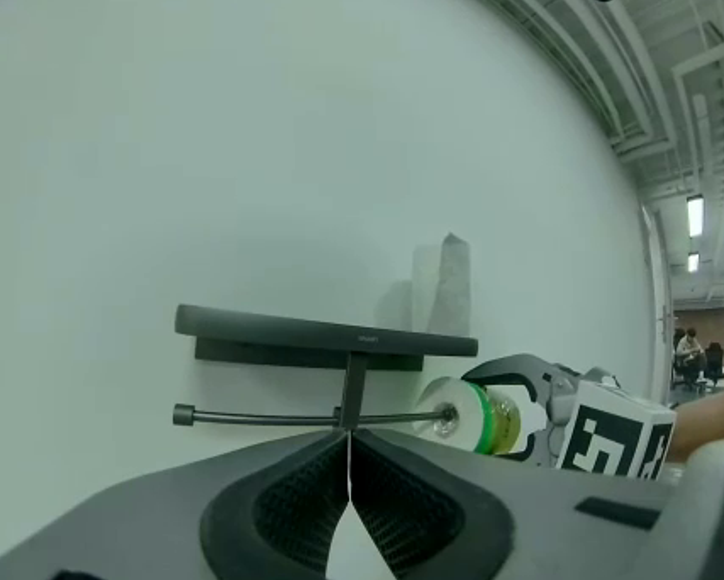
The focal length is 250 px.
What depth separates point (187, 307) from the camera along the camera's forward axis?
0.483ft

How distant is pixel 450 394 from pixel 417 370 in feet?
0.27

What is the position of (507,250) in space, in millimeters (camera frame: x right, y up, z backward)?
(277, 78, -453)

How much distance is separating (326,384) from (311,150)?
288 mm

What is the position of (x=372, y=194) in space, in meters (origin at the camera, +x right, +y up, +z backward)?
(0.014, 0.128, -0.332)

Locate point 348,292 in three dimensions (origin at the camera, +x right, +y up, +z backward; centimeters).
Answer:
(-1.6, -0.3, -30.2)

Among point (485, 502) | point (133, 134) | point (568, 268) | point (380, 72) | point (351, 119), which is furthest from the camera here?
point (568, 268)

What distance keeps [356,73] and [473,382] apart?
48.0cm

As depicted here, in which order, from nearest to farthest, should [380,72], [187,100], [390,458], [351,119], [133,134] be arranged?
[390,458] < [133,134] < [187,100] < [351,119] < [380,72]

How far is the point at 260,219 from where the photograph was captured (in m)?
0.27

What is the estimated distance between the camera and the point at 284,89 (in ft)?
0.96

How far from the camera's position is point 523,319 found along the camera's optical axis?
1.499 feet

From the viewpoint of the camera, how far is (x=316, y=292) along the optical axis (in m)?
0.28

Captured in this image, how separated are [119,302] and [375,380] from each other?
300 mm

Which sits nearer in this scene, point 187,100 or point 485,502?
point 485,502

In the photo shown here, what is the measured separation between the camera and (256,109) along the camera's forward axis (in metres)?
0.27

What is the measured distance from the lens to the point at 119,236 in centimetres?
19.7

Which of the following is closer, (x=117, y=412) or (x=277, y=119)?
(x=117, y=412)

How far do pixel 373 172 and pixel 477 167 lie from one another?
0.24 metres

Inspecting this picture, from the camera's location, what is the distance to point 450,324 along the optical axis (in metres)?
0.24

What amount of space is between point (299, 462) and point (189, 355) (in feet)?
0.70

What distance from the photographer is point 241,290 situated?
249 mm

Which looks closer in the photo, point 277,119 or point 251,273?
point 251,273
